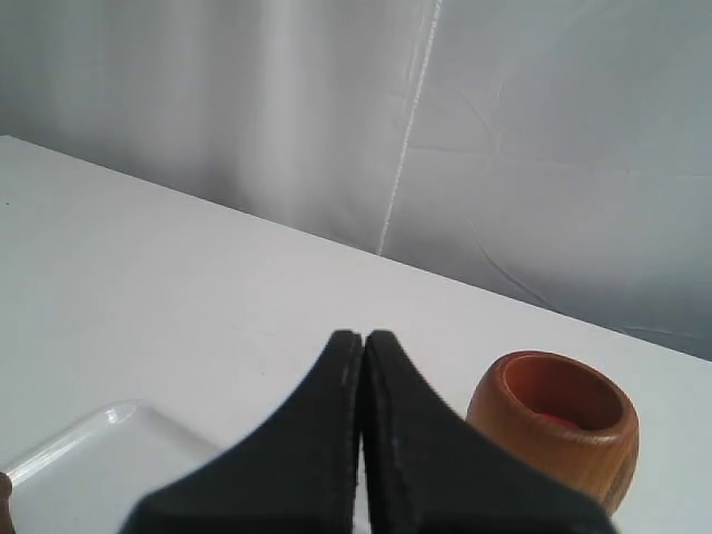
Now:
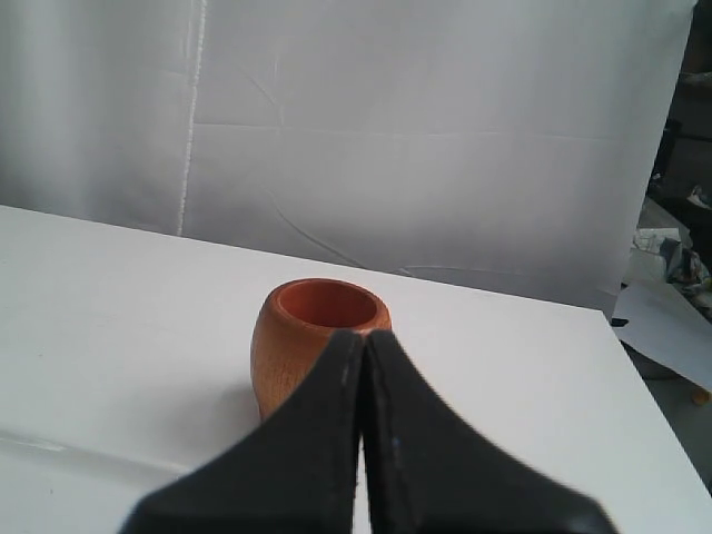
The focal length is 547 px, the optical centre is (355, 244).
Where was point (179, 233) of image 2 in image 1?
[380, 253]
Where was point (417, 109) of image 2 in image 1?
[666, 145]
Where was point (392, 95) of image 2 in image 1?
[635, 127]
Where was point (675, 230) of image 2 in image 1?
out of view
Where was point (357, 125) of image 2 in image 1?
[587, 159]
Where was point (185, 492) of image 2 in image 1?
on the gripper
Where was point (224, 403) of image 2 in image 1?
hidden
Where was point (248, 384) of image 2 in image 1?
hidden
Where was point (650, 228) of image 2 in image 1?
out of view
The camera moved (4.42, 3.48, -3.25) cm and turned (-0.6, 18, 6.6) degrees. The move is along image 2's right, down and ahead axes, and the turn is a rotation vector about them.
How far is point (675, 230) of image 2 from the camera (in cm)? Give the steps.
Match in image 1: out of view, so can't triangulate
Estimated depth ~ 287.9 cm
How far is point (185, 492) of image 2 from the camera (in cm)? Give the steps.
Match in image 1: it moves with the camera, so can't triangulate
Estimated depth ~ 5.7 cm
